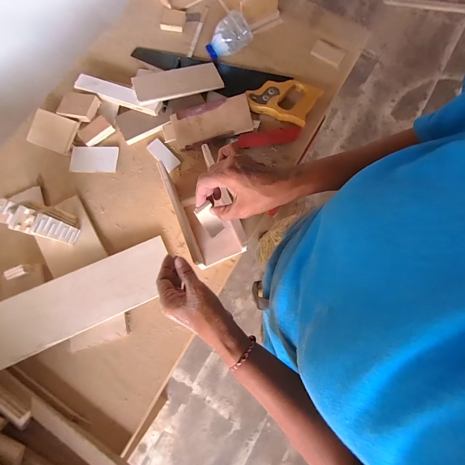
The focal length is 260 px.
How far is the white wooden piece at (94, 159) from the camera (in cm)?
50.9
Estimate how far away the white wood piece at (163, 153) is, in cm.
50.7
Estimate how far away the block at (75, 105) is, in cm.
50.8
